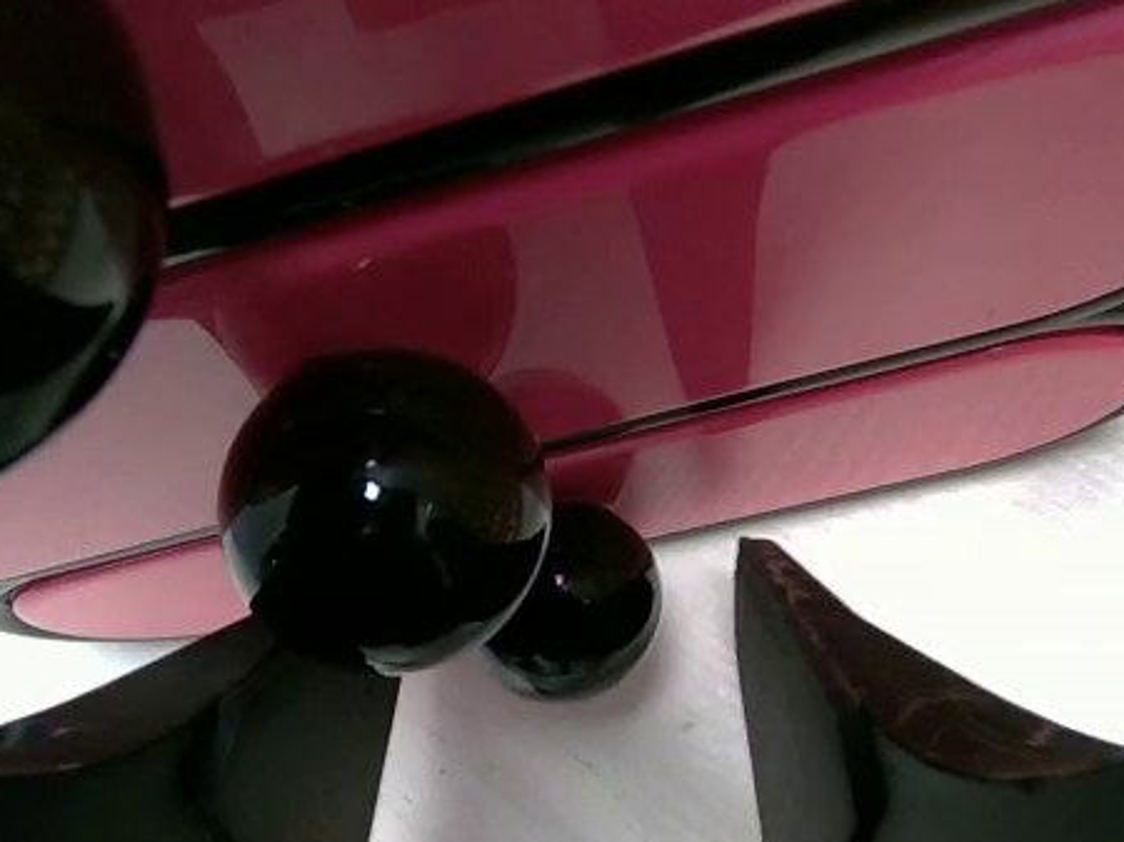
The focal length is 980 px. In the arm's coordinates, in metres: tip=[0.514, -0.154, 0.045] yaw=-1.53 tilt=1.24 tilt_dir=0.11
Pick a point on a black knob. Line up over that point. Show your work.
Black knob: at (385, 490)
Going straight down, the gripper lands at: (567, 559)
Offset right in the picture ~ 0.001 m
Offset up in the picture ~ -0.010 m (as if seen from straight overhead; perspective puts the point's pixel above the landing spot)
Picture right, in the arm's axes = (cos(yaw), sin(yaw)) = (cos(-1.53), sin(-1.53)) = (0.041, -0.999)
Picture up, in the arm's axes = (-sin(yaw), cos(yaw)) = (0.999, 0.041)
Move = offset right * picture right + offset up * picture up = 0.001 * (0.041, -0.999) + (-0.010) * (0.999, 0.041) = (-0.010, -0.001) m
Target = tip + move = (0.514, -0.154) + (-0.010, -0.001) = (0.504, -0.155) m
Distance to move = sqrt((-0.010)**2 + (-0.001)**2) = 0.010 m
Lined up before the move (within 0.02 m)? 0.010 < 0.02, so yes
